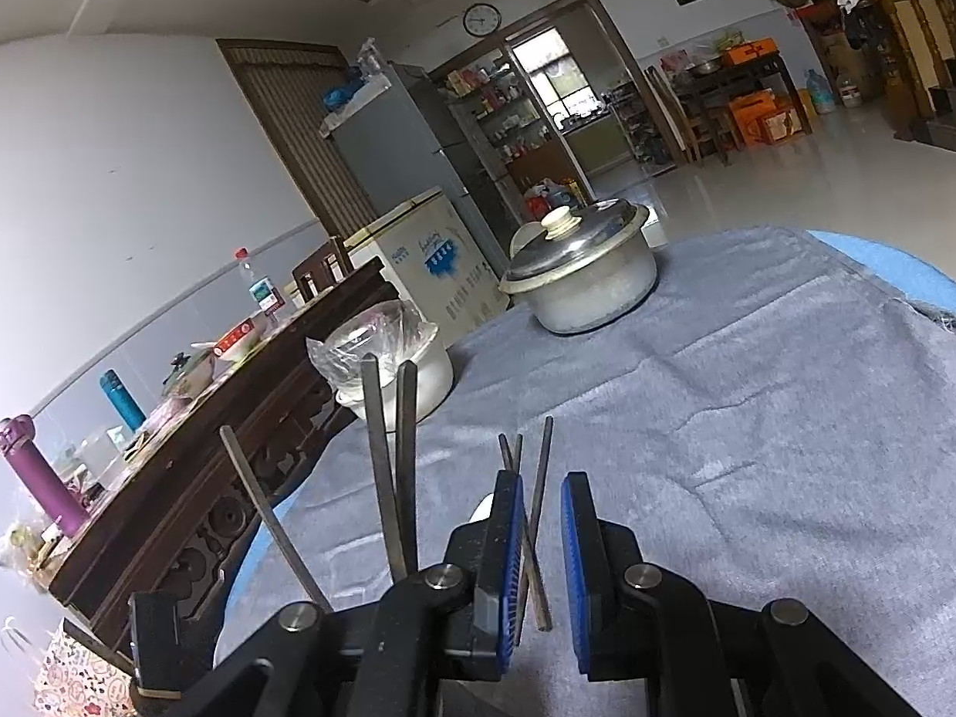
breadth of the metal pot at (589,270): 0.20 meters
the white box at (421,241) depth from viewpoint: 2.20 meters
